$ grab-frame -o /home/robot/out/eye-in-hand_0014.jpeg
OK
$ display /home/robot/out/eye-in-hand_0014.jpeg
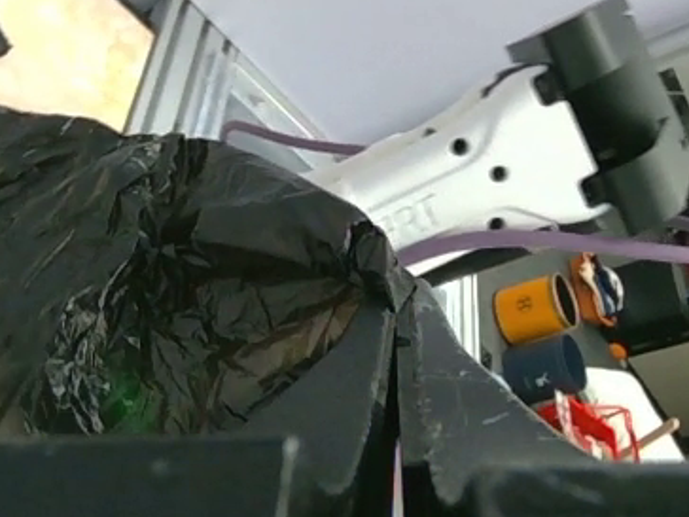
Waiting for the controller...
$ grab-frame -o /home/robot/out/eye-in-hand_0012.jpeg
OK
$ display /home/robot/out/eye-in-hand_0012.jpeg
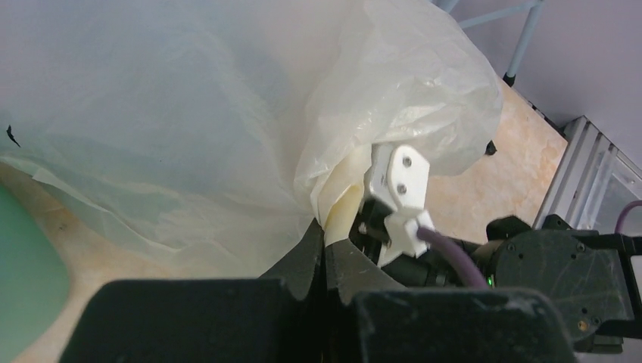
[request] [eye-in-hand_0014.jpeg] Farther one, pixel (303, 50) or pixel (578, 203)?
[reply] pixel (303, 50)
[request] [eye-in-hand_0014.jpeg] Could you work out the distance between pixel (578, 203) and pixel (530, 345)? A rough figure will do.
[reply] 2841 millimetres
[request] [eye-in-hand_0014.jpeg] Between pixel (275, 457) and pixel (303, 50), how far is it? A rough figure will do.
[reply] 833 millimetres
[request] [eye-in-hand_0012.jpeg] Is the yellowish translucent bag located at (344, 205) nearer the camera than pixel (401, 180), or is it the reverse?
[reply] the yellowish translucent bag located at (344, 205)
